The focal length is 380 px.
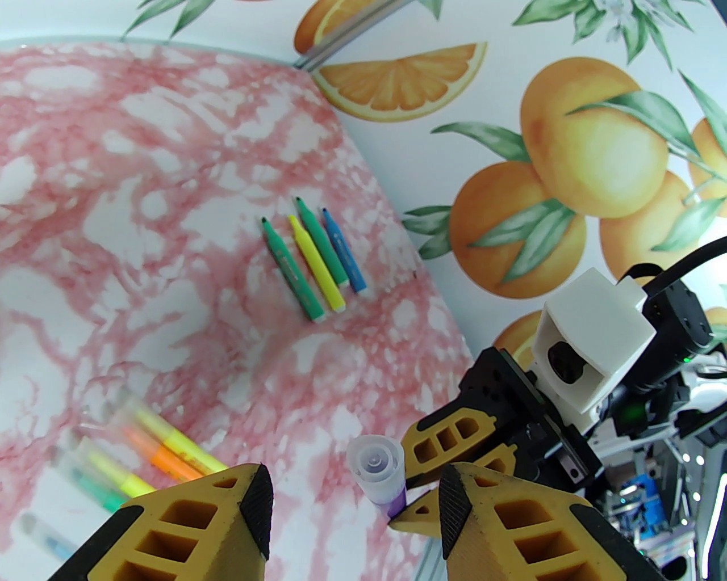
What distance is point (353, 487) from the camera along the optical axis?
0.343 m

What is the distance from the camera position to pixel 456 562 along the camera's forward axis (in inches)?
2.85

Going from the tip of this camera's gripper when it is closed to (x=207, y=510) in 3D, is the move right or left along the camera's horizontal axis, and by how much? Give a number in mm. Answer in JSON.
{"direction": "left", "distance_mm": 27}

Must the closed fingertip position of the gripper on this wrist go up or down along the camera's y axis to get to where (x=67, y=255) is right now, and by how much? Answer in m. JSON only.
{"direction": "up", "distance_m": 0.072}

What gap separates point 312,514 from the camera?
0.290 meters

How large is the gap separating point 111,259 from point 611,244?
75.4cm

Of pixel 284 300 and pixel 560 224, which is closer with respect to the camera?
pixel 284 300

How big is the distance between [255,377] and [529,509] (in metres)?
0.271

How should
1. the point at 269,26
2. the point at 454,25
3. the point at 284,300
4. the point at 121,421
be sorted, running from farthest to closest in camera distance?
the point at 454,25 > the point at 269,26 > the point at 284,300 > the point at 121,421

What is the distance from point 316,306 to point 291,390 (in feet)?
0.313

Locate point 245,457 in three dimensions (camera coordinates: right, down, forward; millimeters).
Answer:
(-83, 127, 267)

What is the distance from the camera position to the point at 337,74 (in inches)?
26.79

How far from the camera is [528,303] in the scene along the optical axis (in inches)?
27.75

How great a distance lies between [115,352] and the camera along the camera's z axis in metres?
0.218

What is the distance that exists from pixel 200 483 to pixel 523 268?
2.350 feet

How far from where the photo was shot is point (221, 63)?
0.441 m

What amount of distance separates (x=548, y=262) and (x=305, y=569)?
0.645 meters

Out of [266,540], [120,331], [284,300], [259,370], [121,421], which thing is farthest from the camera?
[284,300]

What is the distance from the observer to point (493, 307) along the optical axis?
73.7 cm

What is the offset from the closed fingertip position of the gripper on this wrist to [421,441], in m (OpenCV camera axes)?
(0.037, 0.024, 0.079)

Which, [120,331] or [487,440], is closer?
[487,440]

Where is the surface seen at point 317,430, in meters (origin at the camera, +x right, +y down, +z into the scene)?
(-0.034, 0.128, 0.341)

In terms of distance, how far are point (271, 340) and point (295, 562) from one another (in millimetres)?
202

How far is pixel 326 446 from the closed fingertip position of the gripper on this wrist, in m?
0.269

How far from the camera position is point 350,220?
1.817 feet

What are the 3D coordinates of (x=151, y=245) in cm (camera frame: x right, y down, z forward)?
(-16.0, -3.7, 27.2)
